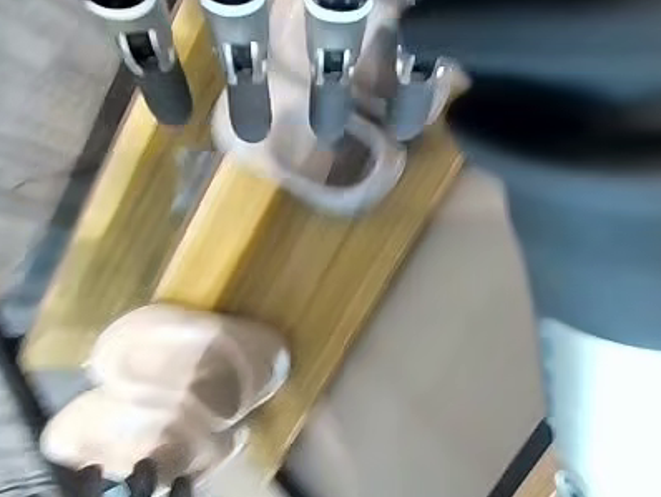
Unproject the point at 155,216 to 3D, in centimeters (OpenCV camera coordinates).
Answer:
(-22.4, -4.0, 65.2)

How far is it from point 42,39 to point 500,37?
2.104ft

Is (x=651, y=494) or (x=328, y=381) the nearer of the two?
(x=651, y=494)

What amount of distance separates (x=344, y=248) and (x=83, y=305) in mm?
343

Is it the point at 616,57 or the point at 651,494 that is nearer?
the point at 616,57

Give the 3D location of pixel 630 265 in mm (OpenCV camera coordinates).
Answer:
(47, 3, 86)

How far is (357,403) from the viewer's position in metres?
0.66

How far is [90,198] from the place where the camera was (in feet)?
1.96

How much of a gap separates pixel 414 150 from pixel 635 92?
0.53 m

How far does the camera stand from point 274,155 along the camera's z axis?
0.47 meters

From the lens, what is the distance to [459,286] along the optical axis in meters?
0.60

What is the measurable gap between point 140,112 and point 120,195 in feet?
0.33

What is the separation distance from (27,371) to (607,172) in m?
0.71

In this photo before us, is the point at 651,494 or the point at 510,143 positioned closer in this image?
the point at 510,143

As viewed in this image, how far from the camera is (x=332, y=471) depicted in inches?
26.67

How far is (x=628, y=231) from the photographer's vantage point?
0.07 meters

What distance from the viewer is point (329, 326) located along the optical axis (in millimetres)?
637

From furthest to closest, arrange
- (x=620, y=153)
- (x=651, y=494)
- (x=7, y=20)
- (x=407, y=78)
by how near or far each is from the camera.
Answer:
(x=7, y=20) → (x=407, y=78) → (x=651, y=494) → (x=620, y=153)

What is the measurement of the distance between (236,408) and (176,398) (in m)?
0.07

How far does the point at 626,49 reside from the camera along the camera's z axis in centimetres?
6.8

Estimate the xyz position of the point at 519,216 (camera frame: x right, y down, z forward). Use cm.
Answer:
(3.0, -0.5, 8.5)

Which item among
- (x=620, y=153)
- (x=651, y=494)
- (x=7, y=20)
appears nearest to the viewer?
(x=620, y=153)

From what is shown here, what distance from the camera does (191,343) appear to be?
0.49m
